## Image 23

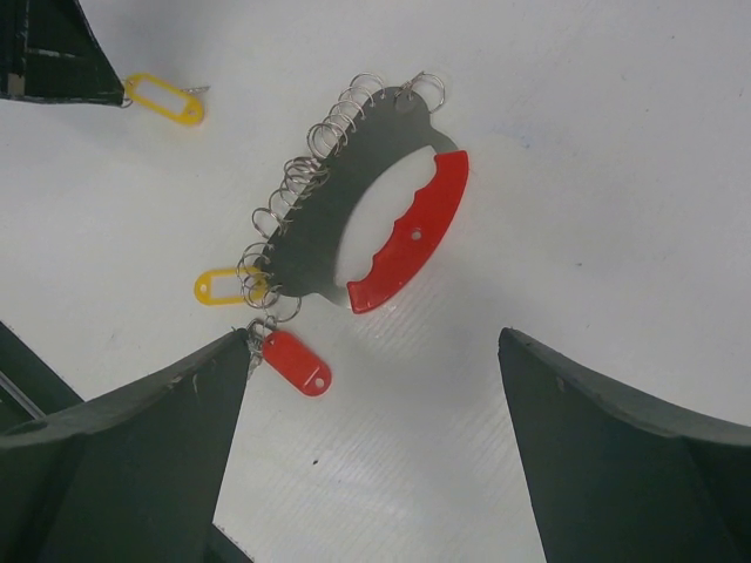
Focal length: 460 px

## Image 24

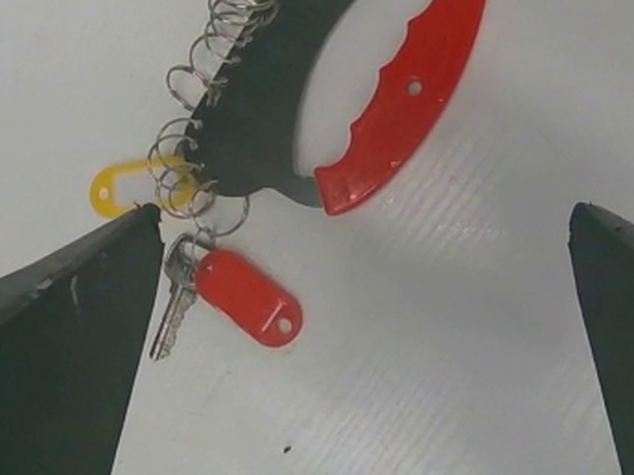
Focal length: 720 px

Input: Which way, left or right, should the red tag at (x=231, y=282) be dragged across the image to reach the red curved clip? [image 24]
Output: right
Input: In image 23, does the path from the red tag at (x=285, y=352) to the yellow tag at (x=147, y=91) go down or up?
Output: up
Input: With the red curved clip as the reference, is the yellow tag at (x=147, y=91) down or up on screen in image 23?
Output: up
